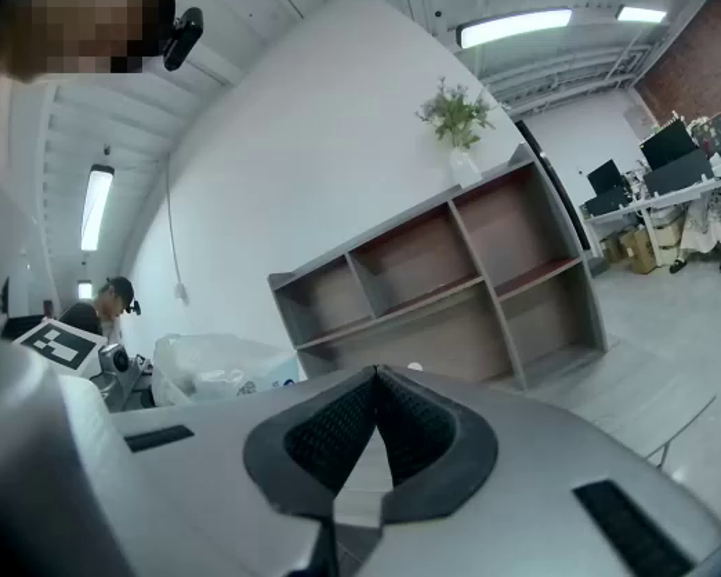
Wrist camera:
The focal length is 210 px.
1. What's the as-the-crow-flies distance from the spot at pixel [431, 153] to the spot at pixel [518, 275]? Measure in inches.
Around 18.8 inches.
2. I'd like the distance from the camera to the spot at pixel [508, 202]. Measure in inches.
Around 19.8 inches.
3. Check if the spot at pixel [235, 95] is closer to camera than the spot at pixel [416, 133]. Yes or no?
No.
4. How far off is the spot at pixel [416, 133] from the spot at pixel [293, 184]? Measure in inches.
Around 20.4 inches.
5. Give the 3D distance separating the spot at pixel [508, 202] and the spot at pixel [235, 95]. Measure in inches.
Around 63.8 inches.
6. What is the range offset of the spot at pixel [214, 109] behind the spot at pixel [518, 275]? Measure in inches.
Around 18.3 inches.
